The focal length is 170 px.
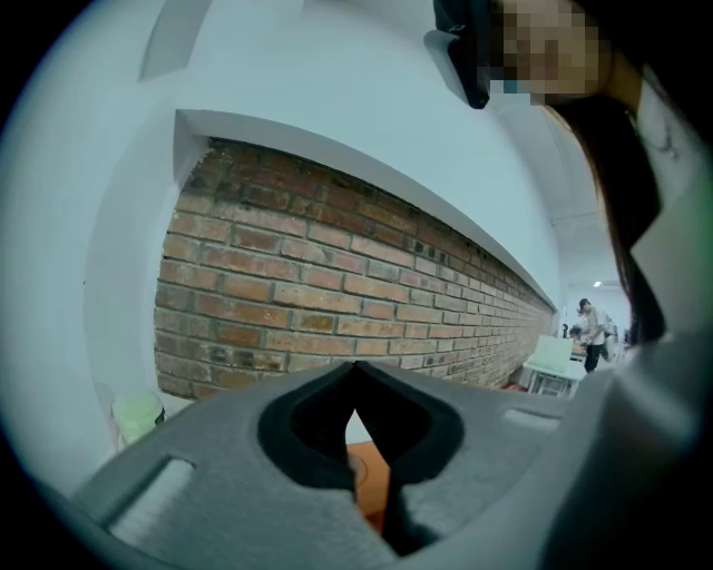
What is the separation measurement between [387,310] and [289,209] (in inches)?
15.85

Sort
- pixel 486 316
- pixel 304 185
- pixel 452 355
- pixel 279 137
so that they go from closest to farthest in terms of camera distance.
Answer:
pixel 279 137
pixel 304 185
pixel 452 355
pixel 486 316

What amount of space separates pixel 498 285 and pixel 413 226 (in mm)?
785

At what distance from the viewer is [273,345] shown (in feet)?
1.245

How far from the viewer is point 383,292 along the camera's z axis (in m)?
0.511

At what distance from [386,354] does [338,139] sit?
597mm

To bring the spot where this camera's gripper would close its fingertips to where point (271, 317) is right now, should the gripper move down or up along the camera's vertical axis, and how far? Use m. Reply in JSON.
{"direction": "down", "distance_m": 0.034}

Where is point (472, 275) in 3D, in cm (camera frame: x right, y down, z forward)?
(57.2, -3.2, 72.9)

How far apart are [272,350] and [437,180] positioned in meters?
0.644

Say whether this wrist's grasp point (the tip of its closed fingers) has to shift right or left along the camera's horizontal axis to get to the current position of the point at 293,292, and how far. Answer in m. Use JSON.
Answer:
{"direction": "left", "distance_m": 0.164}

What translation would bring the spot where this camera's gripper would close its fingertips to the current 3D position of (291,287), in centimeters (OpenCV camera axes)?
(-16.9, -3.9, 29.0)

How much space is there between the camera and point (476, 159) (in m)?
0.546

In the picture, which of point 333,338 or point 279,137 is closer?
point 279,137

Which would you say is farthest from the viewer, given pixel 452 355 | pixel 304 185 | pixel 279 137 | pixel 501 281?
pixel 501 281

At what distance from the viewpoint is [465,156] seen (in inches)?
19.78

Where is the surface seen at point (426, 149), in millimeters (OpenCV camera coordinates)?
(208, -397, 404)

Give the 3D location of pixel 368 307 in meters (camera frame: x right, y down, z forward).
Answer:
(0.035, 0.076, 0.488)

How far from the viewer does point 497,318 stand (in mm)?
874

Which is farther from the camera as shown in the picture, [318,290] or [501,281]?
[501,281]

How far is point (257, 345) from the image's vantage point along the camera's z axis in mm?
364

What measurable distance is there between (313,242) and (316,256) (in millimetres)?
40

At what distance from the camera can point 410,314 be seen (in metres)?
0.556

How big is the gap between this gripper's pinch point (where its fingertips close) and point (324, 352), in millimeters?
363

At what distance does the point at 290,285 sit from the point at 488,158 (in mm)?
1090

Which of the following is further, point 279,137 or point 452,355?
point 452,355

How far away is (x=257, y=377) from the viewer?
0.359 meters

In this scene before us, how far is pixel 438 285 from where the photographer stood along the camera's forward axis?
24.24 inches
